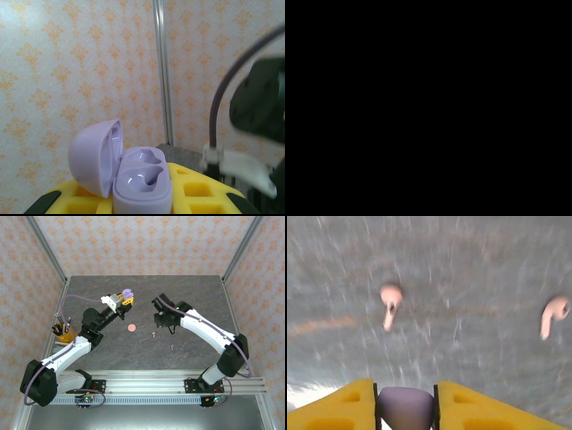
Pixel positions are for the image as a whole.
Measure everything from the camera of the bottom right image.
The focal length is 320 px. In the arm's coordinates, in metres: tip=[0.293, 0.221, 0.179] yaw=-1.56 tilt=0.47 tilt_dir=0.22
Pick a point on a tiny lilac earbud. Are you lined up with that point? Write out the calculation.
Tiny lilac earbud: at (405, 415)
Spot straight below the gripper: (410, 397)
Offset right in the picture: about -0.001 m
Offset up in the picture: about -0.002 m
Picture right, in the arm's axes = (cos(yaw), sin(yaw)) = (cos(-1.56), sin(-1.56)) = (0.011, -1.000)
Picture up, in the arm's axes = (-sin(yaw), cos(yaw)) = (1.000, 0.011)
Move = offset right * picture right + offset up * picture up = -0.001 * (0.011, -1.000) + (-0.002) * (1.000, 0.011) = (-0.002, 0.001) m
New position = tip + move = (0.293, 0.221) + (-0.002, 0.001) = (0.291, 0.222) m
Length of the move = sqrt((-0.002)^2 + 0.001^2) = 0.002 m
Lined up (within 0.02 m)? 0.002 < 0.02, so yes
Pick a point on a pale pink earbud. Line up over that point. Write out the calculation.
Pale pink earbud: at (390, 301)
Spot straight below the gripper: (410, 397)
Offset right in the picture: about -0.032 m
Offset up in the picture: about 0.016 m
Picture right, in the arm's axes = (cos(yaw), sin(yaw)) = (cos(-1.56), sin(-1.56)) = (0.011, -1.000)
Picture up, in the arm's axes = (-sin(yaw), cos(yaw)) = (1.000, 0.011)
Move = offset right * picture right + offset up * picture up = -0.032 * (0.011, -1.000) + 0.016 * (1.000, 0.011) = (0.016, 0.032) m
New position = tip + move = (0.293, 0.221) + (0.016, 0.032) = (0.309, 0.253) m
Length of the move = sqrt(0.016^2 + 0.032^2) = 0.036 m
Lined up before moving (within 0.02 m)? 0.036 >= 0.02, so no
